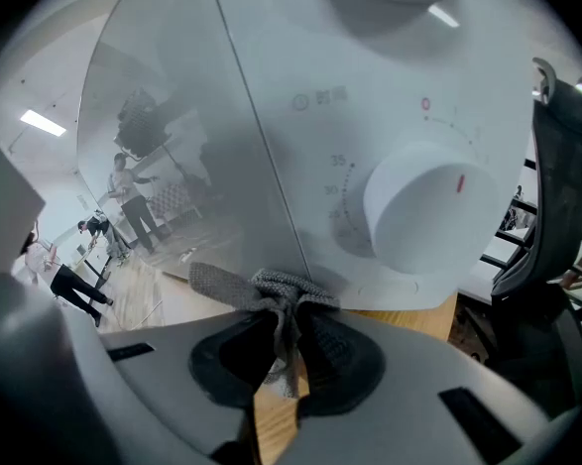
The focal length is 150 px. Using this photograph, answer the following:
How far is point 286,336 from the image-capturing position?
0.323ft

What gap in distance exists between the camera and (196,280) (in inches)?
3.32

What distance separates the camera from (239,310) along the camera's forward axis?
9.1 cm

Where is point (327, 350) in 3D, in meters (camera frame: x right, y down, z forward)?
(0.020, 0.066, 0.070)

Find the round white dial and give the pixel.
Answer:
[428, 211]

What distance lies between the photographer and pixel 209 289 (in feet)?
0.28

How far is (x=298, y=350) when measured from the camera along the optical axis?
0.331 ft

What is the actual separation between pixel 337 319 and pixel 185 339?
79 millimetres

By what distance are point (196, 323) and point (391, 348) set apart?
0.10 m

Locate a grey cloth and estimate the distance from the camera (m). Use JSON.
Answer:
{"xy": [260, 289], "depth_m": 0.101}

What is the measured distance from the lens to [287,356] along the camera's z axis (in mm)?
99

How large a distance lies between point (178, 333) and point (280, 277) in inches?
2.77

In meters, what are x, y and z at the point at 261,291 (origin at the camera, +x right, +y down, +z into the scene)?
(-0.021, 0.042, 0.101)

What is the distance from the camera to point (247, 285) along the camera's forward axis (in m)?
0.10

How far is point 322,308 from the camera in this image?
0.312ft
